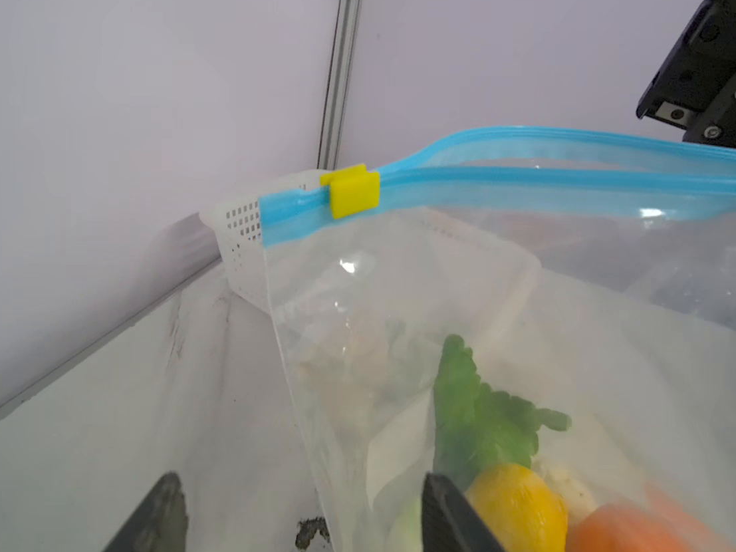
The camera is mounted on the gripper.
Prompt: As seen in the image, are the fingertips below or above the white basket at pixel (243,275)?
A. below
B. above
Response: A

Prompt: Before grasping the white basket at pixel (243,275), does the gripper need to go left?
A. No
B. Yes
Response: B

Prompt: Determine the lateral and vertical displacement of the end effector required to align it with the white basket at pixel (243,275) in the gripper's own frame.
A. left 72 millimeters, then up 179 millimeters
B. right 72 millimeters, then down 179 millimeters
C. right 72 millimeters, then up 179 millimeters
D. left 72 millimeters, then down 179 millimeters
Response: D

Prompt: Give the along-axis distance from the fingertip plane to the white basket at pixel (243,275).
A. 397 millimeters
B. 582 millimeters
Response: A

